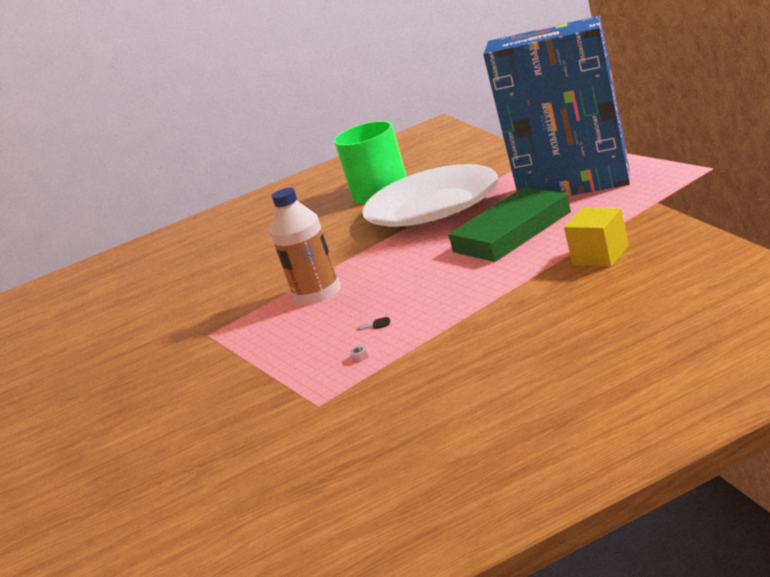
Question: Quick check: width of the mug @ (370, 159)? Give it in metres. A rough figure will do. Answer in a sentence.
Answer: To grasp the mug @ (370, 159), the gripper must open about 0.1 m.

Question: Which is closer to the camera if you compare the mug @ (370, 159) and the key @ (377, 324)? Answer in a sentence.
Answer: Of the mug @ (370, 159) and the key @ (377, 324), the one in front from the camera's view is the key.

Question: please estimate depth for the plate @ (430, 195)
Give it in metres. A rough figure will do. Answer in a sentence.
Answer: The range from the camera to the plate @ (430, 195) is 1.6 m.

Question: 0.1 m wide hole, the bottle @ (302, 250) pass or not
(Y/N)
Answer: Y

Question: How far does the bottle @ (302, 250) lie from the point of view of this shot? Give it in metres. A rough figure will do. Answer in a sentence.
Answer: Relative to the camera, the bottle @ (302, 250) sits at a depth of 1.4 m.

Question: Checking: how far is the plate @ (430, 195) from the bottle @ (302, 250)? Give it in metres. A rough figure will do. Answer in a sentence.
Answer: The bottle @ (302, 250) lies at a distance from the plate @ (430, 195) of about 0.3 m.

